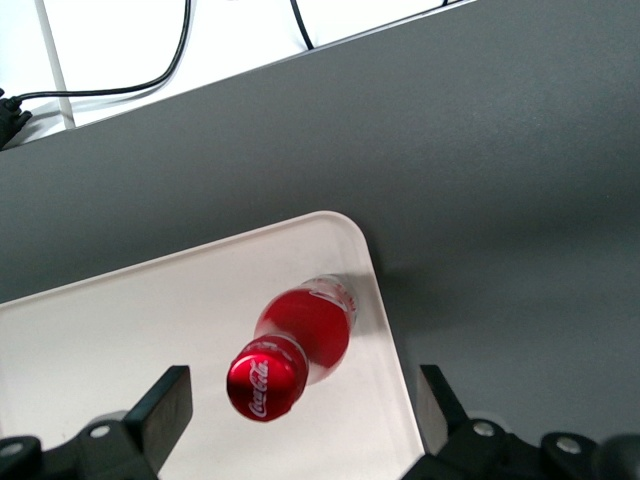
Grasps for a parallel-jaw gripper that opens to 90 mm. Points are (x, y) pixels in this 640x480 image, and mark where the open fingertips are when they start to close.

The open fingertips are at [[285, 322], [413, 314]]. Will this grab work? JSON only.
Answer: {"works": false, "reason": "finger_hits_object"}

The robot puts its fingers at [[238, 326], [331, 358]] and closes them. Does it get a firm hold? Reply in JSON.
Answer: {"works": true}

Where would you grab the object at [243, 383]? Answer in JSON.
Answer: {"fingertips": [[234, 325], [326, 397]]}

